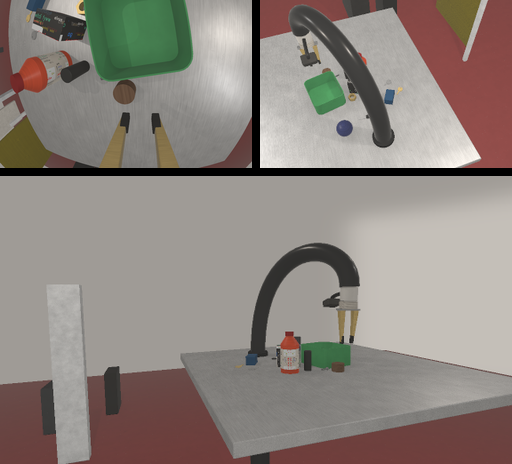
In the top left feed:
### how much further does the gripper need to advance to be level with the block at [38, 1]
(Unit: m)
0.086m

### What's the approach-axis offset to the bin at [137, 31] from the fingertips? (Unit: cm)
9.5cm

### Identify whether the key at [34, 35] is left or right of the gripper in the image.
left

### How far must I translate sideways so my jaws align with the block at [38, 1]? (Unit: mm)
left: 254mm

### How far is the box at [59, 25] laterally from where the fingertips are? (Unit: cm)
left: 12.4cm

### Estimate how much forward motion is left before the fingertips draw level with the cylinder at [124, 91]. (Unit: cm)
6.7cm

